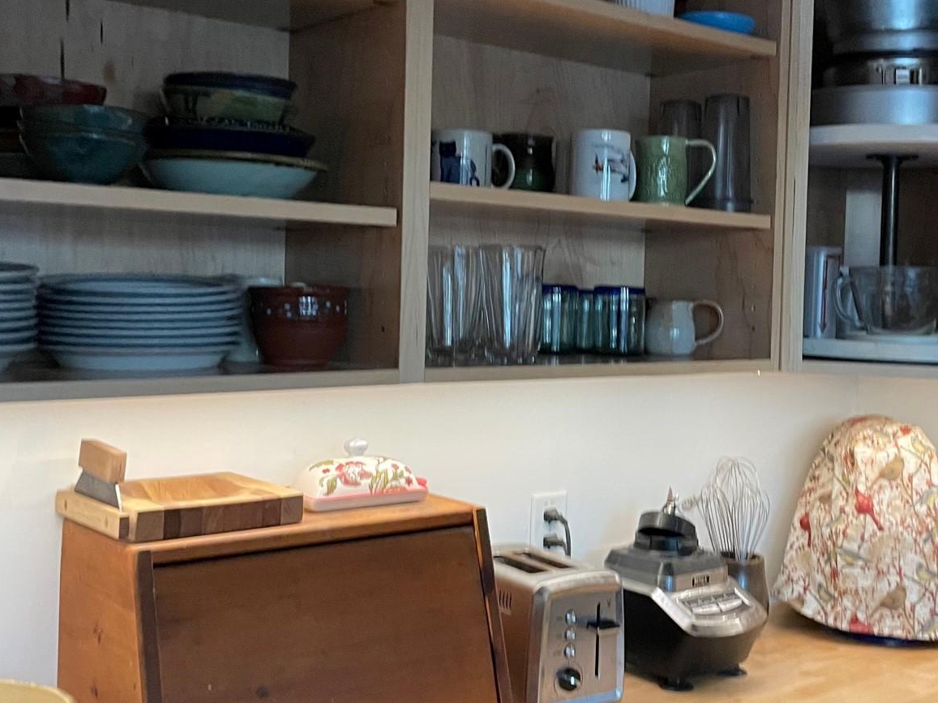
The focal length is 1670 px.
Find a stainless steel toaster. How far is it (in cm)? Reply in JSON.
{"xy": [560, 634], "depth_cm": 208.4}
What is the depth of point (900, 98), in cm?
235.3
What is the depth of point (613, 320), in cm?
234.1
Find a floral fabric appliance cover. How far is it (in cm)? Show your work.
Pixel: (879, 539)
Edge pixels: (850, 420), (903, 639)
Span in pixels = sqrt((903 - 850)^2 + (639 - 420)^2) = 225 px
Actual span ≈ 34.2 cm
Distance from the camera = focal length * actual span / span in pixels = 1670 * 34.2 / 225 = 253.8 cm
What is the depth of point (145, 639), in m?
1.775
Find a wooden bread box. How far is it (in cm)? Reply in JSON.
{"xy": [279, 670], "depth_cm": 185.2}
